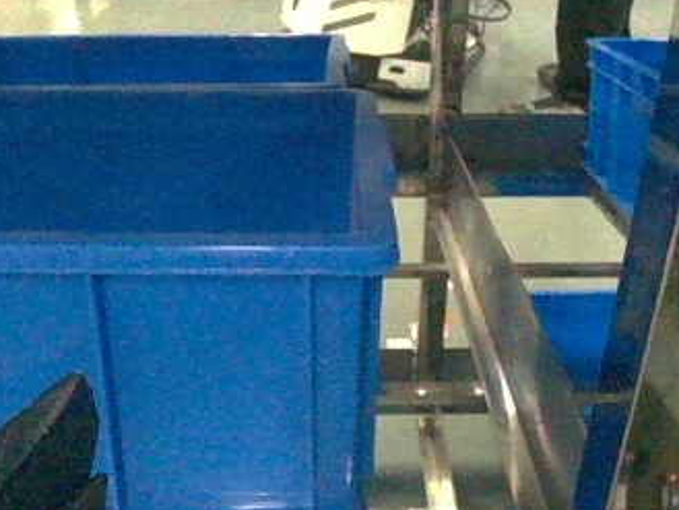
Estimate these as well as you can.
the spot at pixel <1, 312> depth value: 15.7 inches
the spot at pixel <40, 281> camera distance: 15.3 inches
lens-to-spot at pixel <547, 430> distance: 21.0 inches
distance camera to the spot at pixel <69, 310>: 15.6 inches
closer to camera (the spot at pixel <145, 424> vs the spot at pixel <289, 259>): the spot at pixel <289, 259>
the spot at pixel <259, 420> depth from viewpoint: 16.6 inches
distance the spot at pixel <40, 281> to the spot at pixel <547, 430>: 12.7 inches
